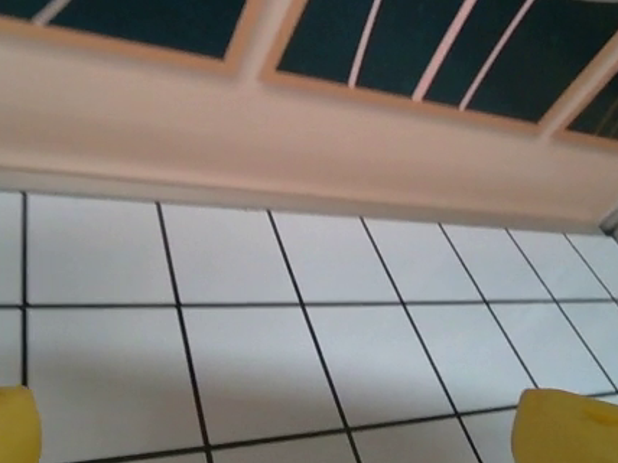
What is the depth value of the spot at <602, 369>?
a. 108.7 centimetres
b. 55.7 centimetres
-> b
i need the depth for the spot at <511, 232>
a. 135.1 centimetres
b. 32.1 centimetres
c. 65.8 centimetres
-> c
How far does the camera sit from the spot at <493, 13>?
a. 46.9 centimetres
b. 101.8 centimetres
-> a
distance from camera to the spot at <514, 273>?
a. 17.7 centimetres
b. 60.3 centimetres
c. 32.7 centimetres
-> b
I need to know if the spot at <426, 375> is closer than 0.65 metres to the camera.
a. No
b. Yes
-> b
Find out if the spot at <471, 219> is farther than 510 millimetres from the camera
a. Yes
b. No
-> a
